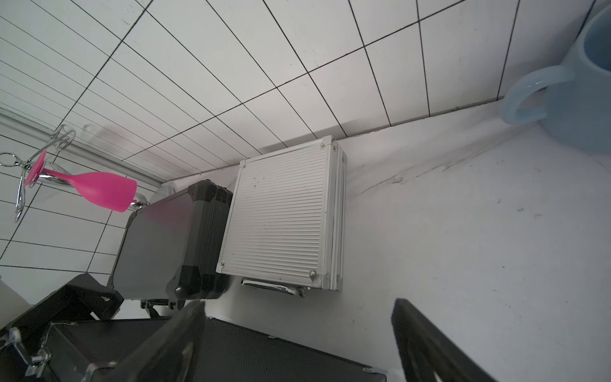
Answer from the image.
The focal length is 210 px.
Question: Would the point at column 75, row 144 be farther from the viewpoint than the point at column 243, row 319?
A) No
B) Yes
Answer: B

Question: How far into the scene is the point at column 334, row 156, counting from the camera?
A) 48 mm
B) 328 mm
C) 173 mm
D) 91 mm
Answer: B

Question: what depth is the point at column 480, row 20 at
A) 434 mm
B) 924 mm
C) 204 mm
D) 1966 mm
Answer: C

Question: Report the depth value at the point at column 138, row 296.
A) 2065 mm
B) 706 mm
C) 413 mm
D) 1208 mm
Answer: C

